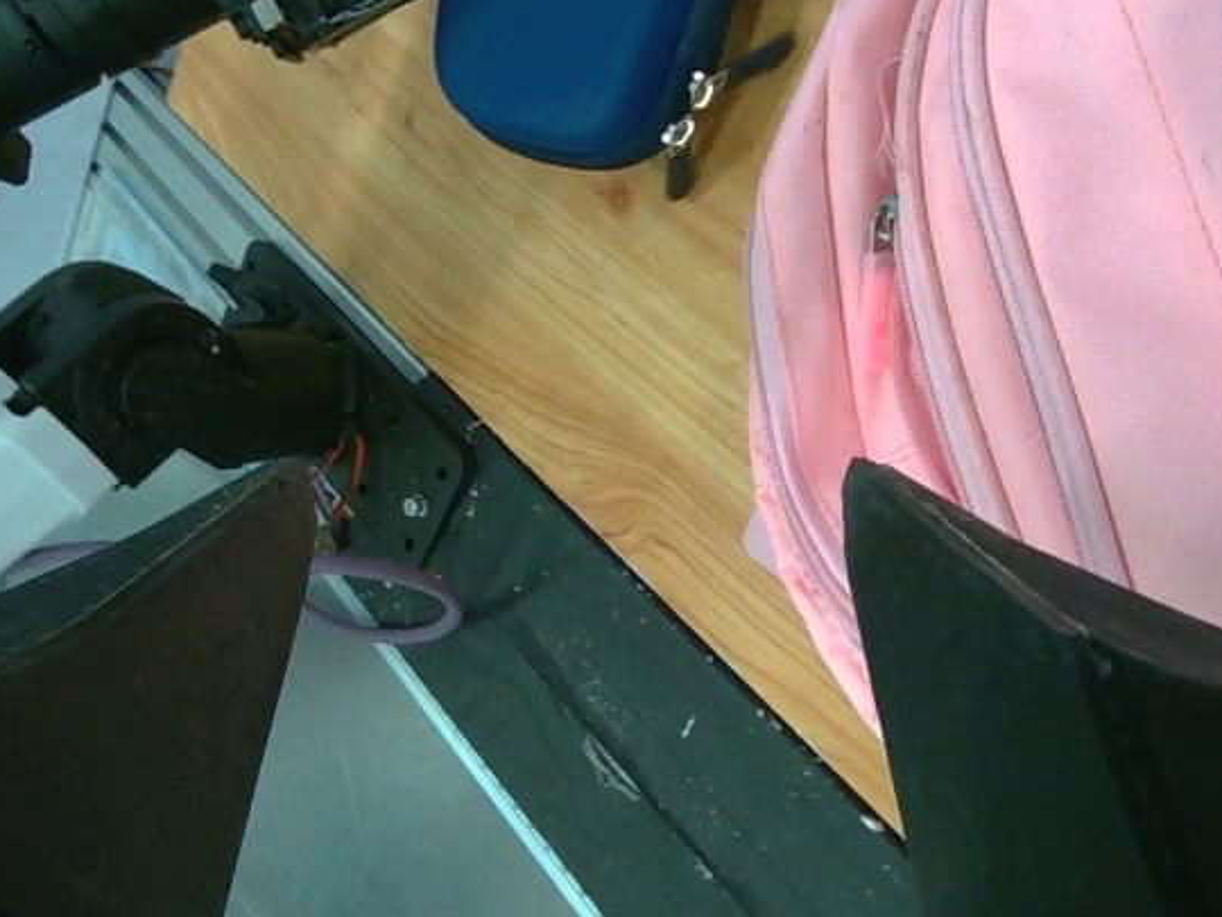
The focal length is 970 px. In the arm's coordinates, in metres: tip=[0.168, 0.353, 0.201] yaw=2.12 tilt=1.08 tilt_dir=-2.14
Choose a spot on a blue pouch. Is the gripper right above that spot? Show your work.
Blue pouch: at (582, 19)
Spot straight below the gripper: (962, 443)
Error right in the image: about -0.094 m
Error up in the image: about 0.136 m
Image right, in the arm's axes = (cos(yaw), sin(yaw)) = (cos(2.12), sin(2.12)) = (-0.522, 0.853)
Image up, in the arm's axes = (-sin(yaw), cos(yaw)) = (-0.853, -0.522)
Move = error right * image right + error up * image up = -0.094 * (-0.522, 0.853) + 0.136 * (-0.853, -0.522) = (-0.067, -0.151) m
Goal = tip + move = (0.168, 0.353) + (-0.067, -0.151) = (0.101, 0.202) m
Length of the move = sqrt((-0.067)^2 + (-0.151)^2) = 0.165 m
Lined up (within 0.02 m)? 0.165 >= 0.02, so no
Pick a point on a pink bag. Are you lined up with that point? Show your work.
Pink bag: at (1148, 241)
Spot straight below the gripper: (962, 443)
Error right in the image: about 0.068 m
Error up in the image: about 0.042 m
Image right, in the arm's axes = (cos(yaw), sin(yaw)) = (cos(2.12), sin(2.12)) = (-0.522, 0.853)
Image up, in the arm's axes = (-sin(yaw), cos(yaw)) = (-0.853, -0.522)
Move = error right * image right + error up * image up = 0.068 * (-0.522, 0.853) + 0.042 * (-0.853, -0.522) = (-0.071, 0.036) m
Goal = tip + move = (0.168, 0.353) + (-0.071, 0.036) = (0.097, 0.389) m
Length of the move = sqrt((-0.071)^2 + 0.036^2) = 0.080 m
Lined up (within 0.02 m)? 0.080 >= 0.02, so no
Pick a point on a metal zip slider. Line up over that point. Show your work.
Metal zip slider: at (763, 60)
Spot straight below the gripper: (962, 443)
Error right in the image: about -0.061 m
Error up in the image: about 0.130 m
Image right, in the arm's axes = (cos(yaw), sin(yaw)) = (cos(2.12), sin(2.12)) = (-0.522, 0.853)
Image up, in the arm's axes = (-sin(yaw), cos(yaw)) = (-0.853, -0.522)
Move = error right * image right + error up * image up = -0.061 * (-0.522, 0.853) + 0.130 * (-0.853, -0.522) = (-0.079, -0.120) m
Goal = tip + move = (0.168, 0.353) + (-0.079, -0.120) = (0.089, 0.233) m
Length of the move = sqrt((-0.079)^2 + (-0.120)^2) = 0.144 m
Lined up before the move (within 0.02 m)? 0.144 >= 0.02, so no
